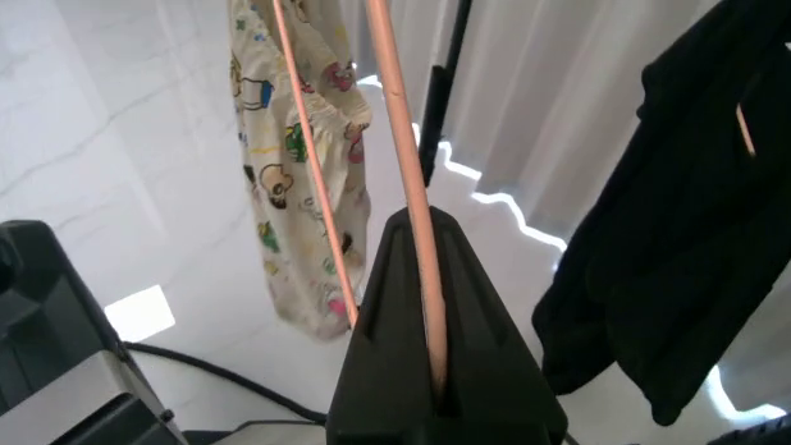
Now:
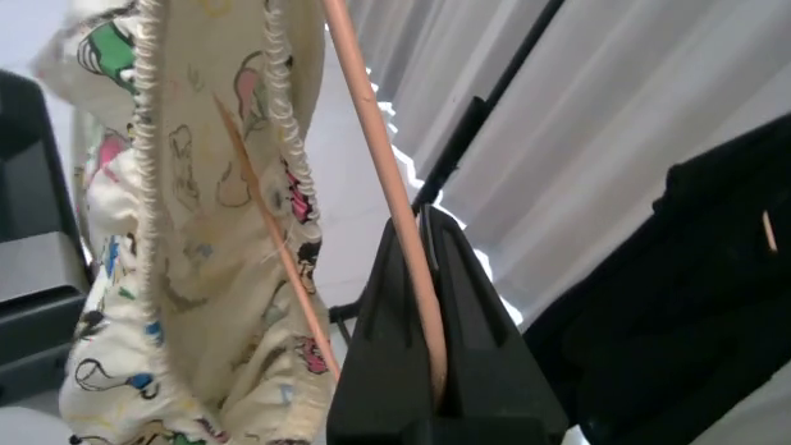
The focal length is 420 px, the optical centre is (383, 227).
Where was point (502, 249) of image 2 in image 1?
[524, 186]
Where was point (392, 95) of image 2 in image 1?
[371, 70]
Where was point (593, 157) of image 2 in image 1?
[582, 69]
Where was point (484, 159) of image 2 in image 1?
[478, 104]
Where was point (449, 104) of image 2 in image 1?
[427, 61]
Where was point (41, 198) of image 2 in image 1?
[79, 325]
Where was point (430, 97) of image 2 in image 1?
[407, 60]
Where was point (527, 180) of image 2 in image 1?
[526, 112]
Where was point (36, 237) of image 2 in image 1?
[85, 362]
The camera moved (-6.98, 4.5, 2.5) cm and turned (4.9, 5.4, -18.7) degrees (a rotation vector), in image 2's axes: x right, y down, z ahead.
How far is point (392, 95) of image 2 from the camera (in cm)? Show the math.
Same point in image 1: (371, 70)
Lens distortion: small
Corrected for the turn = (371, 70) rotated by (-4.9, -5.4, 18.7) degrees = (377, 107)
Shift in x = 377 - 392 = -15 px
Pixels from centre = 377 - 383 = -6 px
Depth = (focal length * move right - pixels from centre * move ahead) / shift = (420 * (-6.98) - (-6) * 2.5) / (-15) = (-2931.6 - (-15)) / (-15) = -2916.6 / (-15) = 194.4 cm
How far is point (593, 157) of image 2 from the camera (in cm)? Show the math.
Same point in image 1: (582, 69)
Lens distortion: small
Corrected for the turn = (582, 69) rotated by (-4.9, -5.4, 18.7) degrees = (564, 175)
Shift in x = 564 - 593 = -29 px
Pixels from centre = 564 - 383 = 181 px
Depth = (focal length * move right - pixels from centre * move ahead) / shift = (420 * (-6.98) - 181 * 2.5) / (-29) = (-2931.6 - 452.5) / (-29) = -3384.1 / (-29) = 116.7 cm
